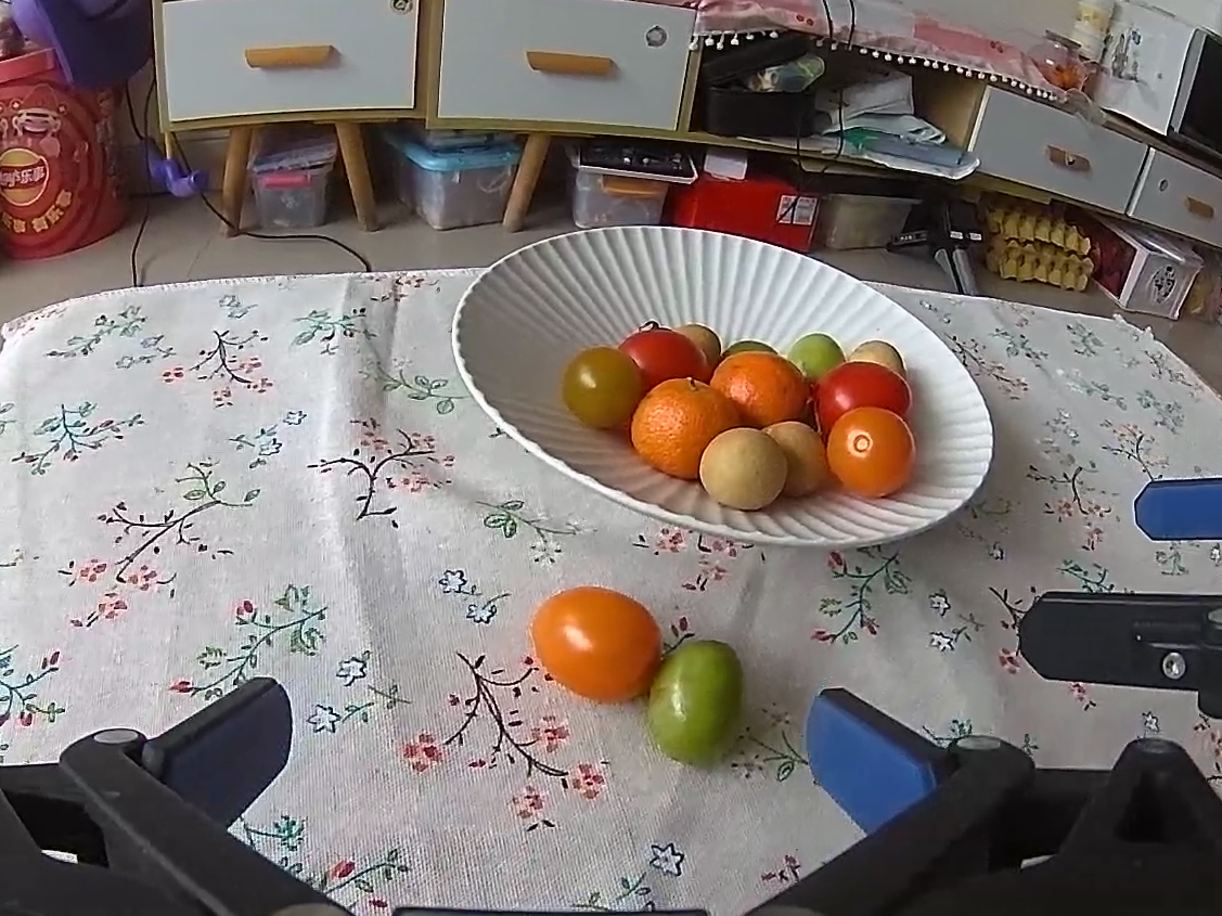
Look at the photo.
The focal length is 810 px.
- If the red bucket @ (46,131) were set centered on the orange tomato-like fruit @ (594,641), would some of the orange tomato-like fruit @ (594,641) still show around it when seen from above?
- no
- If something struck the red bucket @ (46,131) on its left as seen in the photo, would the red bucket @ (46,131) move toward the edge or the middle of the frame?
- the middle
